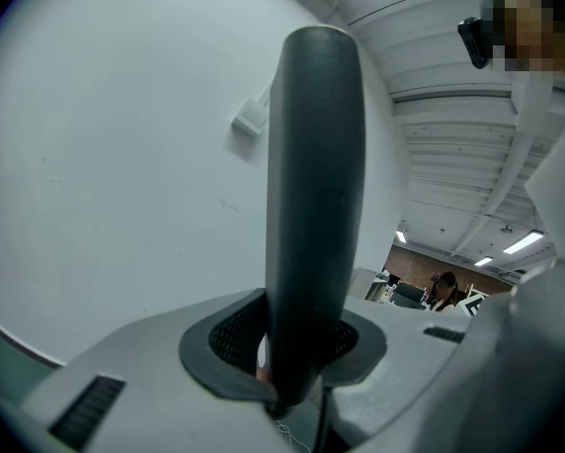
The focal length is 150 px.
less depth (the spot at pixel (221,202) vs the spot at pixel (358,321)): spot at pixel (358,321)
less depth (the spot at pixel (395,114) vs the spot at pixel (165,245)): spot at pixel (165,245)
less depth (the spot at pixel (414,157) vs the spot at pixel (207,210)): spot at pixel (207,210)
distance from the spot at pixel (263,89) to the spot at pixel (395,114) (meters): 1.576
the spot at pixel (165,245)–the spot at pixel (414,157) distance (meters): 2.786
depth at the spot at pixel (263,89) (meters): 0.392
